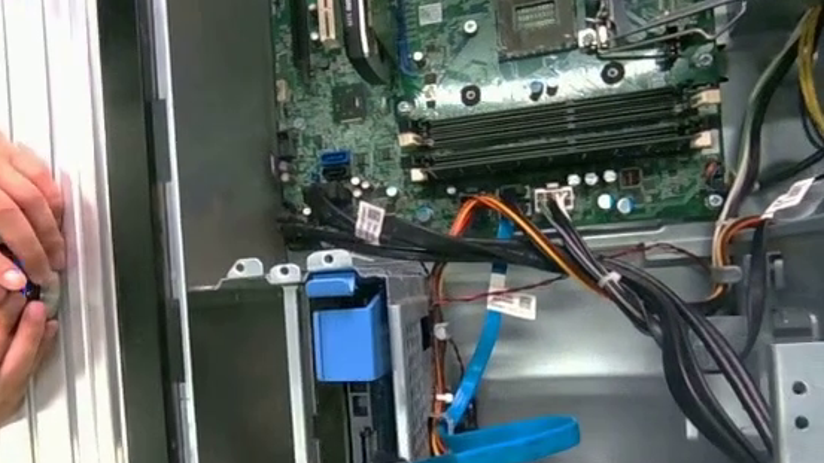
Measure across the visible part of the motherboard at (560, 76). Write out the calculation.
True size ≈ 24.9 cm
Edges: (276, 76), (721, 76)
Size in the image = 721 − 276 = 445 px
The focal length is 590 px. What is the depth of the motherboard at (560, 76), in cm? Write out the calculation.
Distance = focal length × true size ÷ size in the image = 590 × 24.9 ÷ 445 = 33.0 cm
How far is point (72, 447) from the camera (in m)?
0.456
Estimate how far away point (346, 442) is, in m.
0.222
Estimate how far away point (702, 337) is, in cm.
23.9
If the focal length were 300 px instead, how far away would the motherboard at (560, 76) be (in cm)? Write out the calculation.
Distance = focal length × true size ÷ size in the image = 300 × 24.9 ÷ 445 = 16.8 cm
